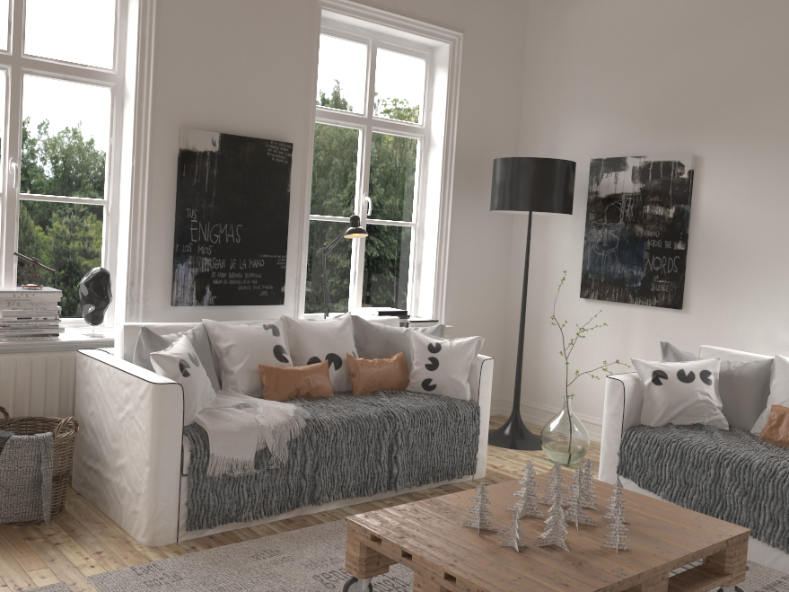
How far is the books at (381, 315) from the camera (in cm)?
507.0
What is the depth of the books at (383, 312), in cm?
506.1
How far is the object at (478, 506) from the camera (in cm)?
261.5
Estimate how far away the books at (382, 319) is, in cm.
506.0
